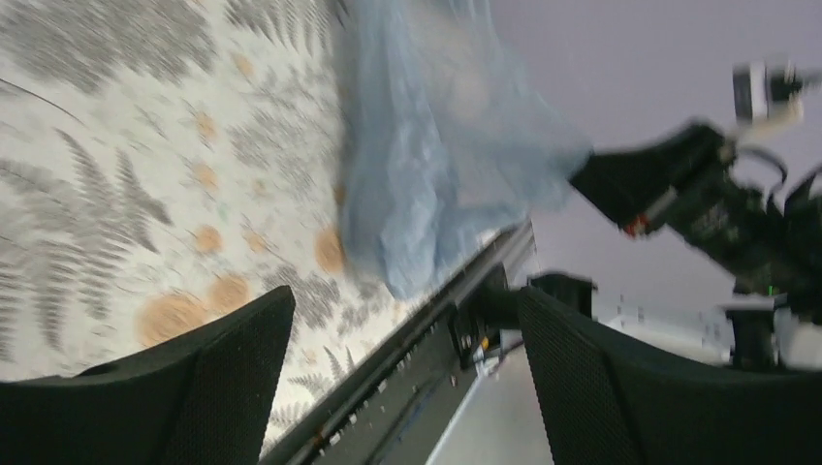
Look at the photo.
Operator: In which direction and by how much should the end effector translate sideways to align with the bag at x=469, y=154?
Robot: Estimate: 52 millimeters to the right.
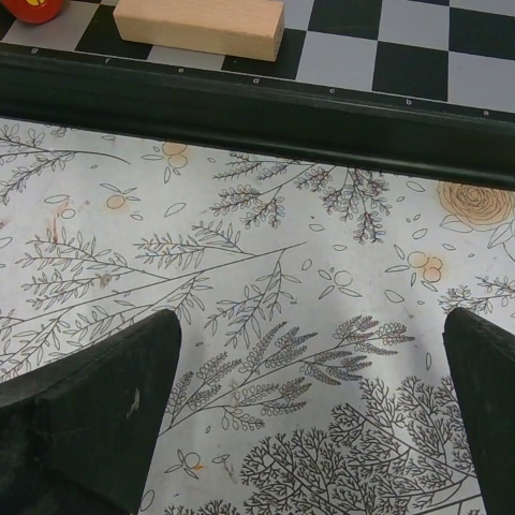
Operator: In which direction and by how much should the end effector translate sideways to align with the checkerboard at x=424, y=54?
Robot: Estimate: 55 millimeters to the right.
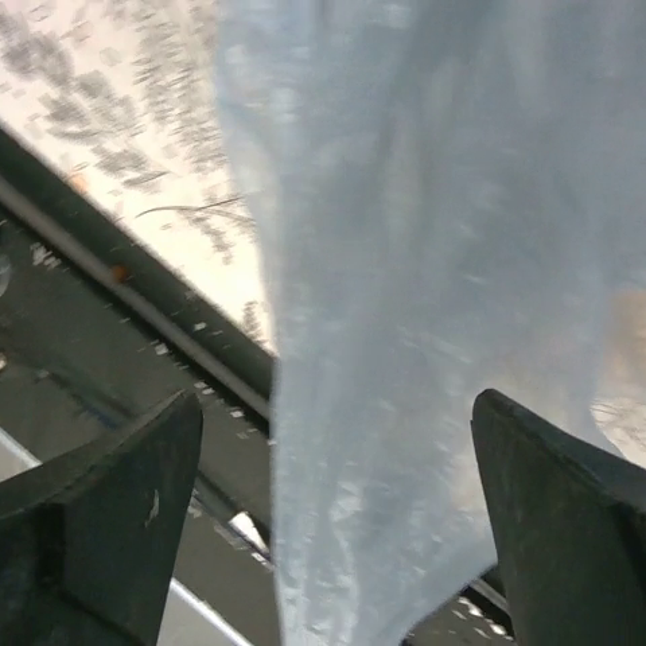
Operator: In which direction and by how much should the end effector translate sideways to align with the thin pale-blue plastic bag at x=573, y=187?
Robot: Estimate: 86 millimeters to the right.
